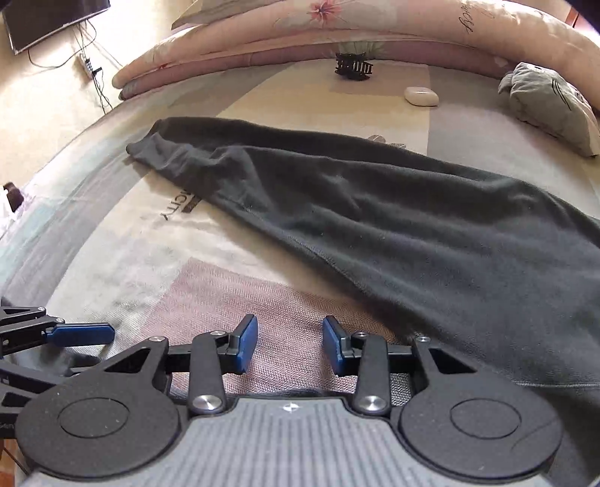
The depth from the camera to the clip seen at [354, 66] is seventeen inches.
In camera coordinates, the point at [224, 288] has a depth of eight inches.
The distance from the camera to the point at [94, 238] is eleven inches.
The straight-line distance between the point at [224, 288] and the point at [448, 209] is seven inches.
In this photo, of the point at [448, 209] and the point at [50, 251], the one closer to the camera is the point at [448, 209].
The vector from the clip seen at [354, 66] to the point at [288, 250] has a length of seventeen inches.
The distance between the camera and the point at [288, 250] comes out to eight inches.
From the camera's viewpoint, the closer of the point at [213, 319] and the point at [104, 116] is the point at [213, 319].
